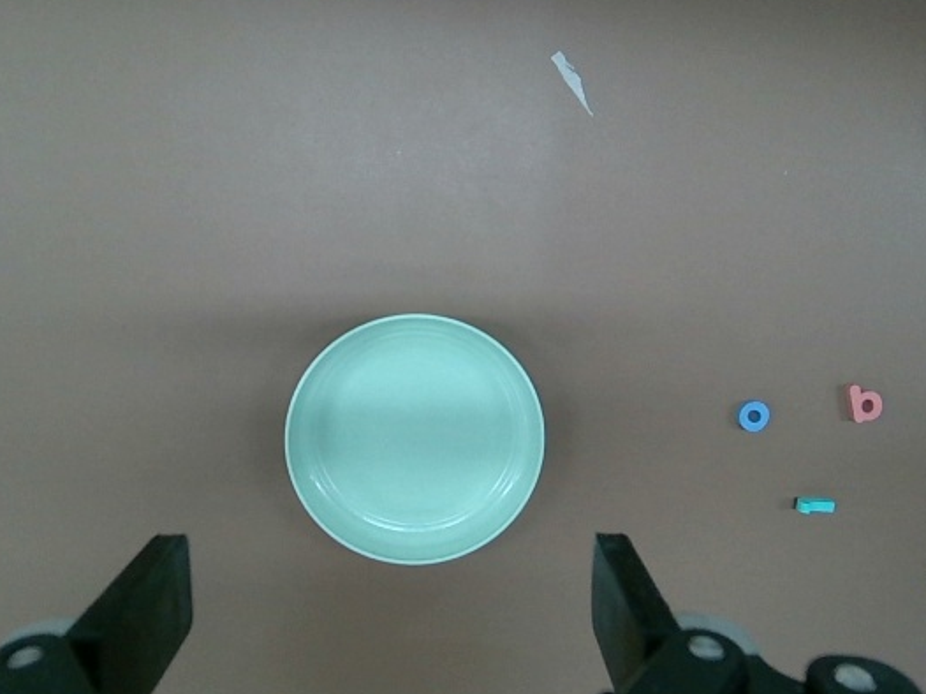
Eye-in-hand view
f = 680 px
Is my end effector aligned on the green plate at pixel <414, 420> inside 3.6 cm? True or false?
False.
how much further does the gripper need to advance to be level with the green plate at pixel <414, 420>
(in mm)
The green plate at pixel <414, 420> is 375 mm ahead.
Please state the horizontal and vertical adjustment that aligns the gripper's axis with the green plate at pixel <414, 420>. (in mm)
To center the green plate at pixel <414, 420> on the tool axis, the gripper moves 8 mm left and 74 mm down.
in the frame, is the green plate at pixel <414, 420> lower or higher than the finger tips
The green plate at pixel <414, 420> is higher in the frame.
